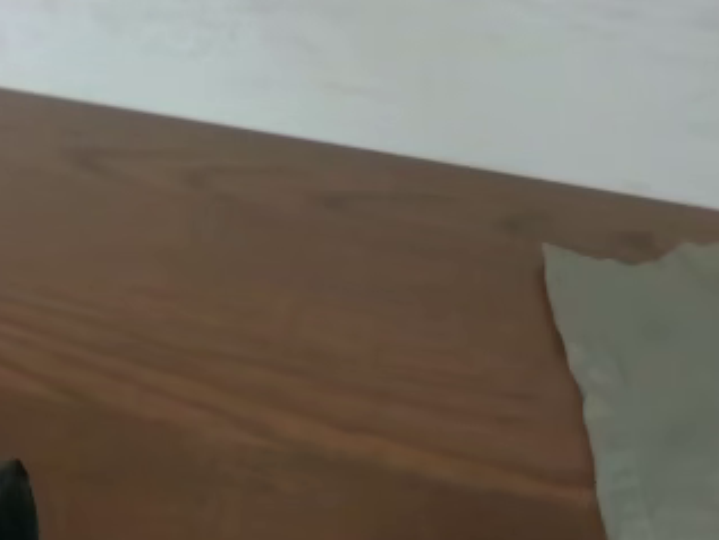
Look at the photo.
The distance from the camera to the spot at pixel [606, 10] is 52.7cm.
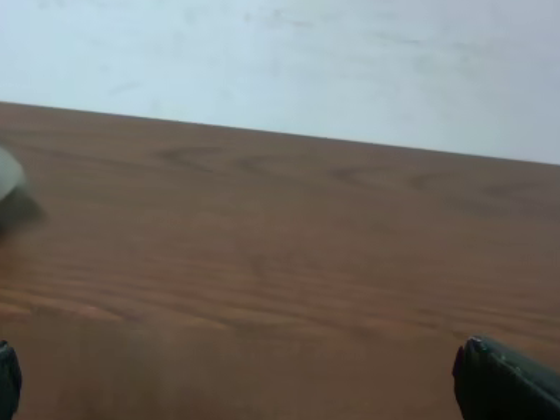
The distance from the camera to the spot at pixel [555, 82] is 62.7cm.
